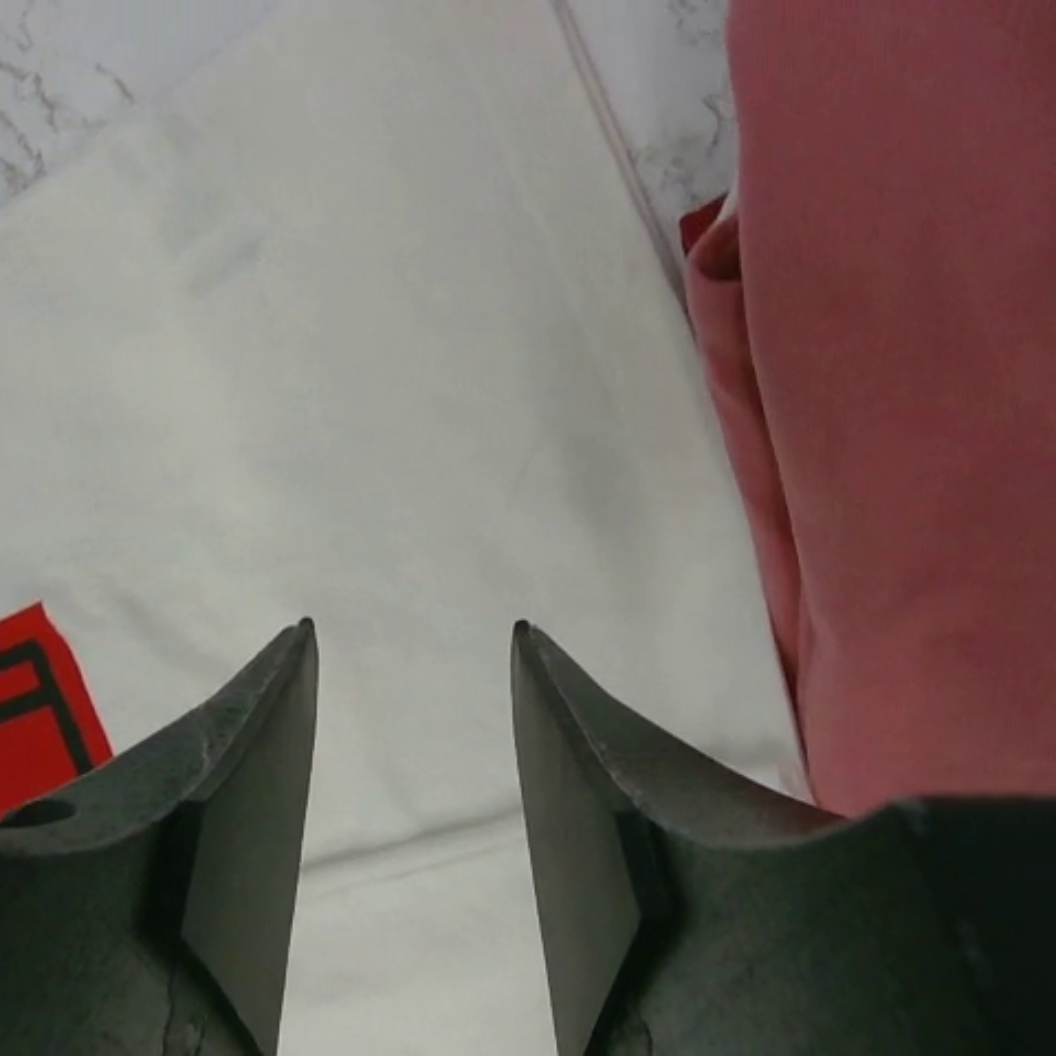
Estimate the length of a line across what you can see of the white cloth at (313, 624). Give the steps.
Physical size ≈ 28.0 cm
Opposite edges: (20, 201), (537, 946)
Apparent size = √((537 - 20)² + (946 - 201)²) = 907 px
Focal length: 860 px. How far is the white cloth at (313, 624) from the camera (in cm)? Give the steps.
Depth = focal length · physical size / apparent size = 860 · 28.0 / 907 = 26.5 cm
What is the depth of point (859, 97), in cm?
13.9
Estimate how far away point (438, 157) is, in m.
0.23
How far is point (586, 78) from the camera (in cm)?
22.0
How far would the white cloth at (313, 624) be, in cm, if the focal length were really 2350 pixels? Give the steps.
Depth = focal length · physical size / apparent size = 2350 · 28.0 / 907 = 72.5 cm
